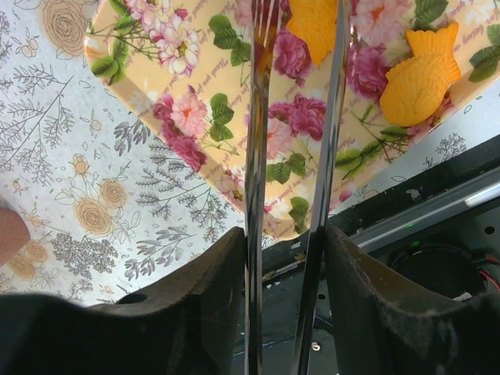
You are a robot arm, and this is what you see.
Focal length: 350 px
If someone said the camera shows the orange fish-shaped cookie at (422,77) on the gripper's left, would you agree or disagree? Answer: disagree
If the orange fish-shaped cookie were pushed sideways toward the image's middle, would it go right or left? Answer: left
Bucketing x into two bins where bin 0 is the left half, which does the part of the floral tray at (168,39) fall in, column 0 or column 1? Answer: column 0
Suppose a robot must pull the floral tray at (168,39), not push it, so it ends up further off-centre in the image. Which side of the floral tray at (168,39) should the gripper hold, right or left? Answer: left
